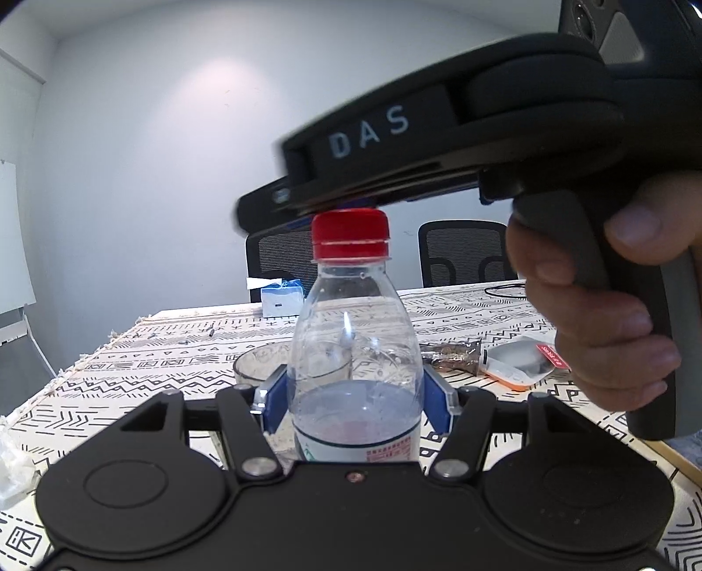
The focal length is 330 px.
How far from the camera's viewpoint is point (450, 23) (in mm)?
2057

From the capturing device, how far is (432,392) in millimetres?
125

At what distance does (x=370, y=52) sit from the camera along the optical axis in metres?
1.939

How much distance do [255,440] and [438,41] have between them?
300.7 centimetres

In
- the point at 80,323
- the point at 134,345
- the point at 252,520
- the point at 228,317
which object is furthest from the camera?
the point at 80,323

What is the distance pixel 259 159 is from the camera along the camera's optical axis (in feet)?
6.057

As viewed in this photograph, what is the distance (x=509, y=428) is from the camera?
0.302 ft

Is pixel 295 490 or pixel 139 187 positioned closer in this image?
pixel 295 490

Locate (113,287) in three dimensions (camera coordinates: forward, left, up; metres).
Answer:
(1.645, 1.507, 0.055)

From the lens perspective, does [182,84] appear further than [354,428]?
Yes

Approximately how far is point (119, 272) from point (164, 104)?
114.8 cm

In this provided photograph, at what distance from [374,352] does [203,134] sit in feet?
7.088

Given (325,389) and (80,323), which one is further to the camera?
(80,323)

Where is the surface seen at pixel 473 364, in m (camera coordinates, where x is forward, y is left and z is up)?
(0.361, -0.139, -0.079)

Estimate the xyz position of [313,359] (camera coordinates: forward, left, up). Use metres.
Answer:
(0.119, 0.015, -0.023)

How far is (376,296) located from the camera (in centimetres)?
12.5

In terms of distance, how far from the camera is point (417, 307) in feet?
2.558

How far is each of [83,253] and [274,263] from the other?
5.075 ft

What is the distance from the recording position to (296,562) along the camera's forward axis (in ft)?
0.122

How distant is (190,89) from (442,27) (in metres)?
2.112

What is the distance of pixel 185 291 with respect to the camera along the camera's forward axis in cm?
178.2

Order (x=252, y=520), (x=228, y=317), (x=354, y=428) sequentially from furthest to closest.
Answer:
(x=228, y=317), (x=354, y=428), (x=252, y=520)

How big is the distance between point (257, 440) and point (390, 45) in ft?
8.971
